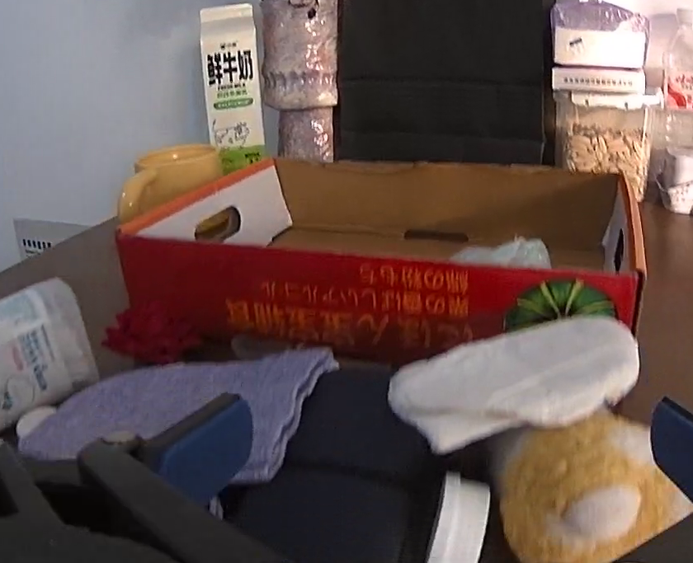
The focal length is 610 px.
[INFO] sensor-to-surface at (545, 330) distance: 26.2 centimeters
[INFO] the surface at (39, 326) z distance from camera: 30.9 centimeters
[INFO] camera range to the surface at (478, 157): 68.6 centimeters
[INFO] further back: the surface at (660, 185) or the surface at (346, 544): The surface at (660, 185)
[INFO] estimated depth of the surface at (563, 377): 21.4 centimeters
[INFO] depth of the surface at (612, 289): 27.9 centimeters
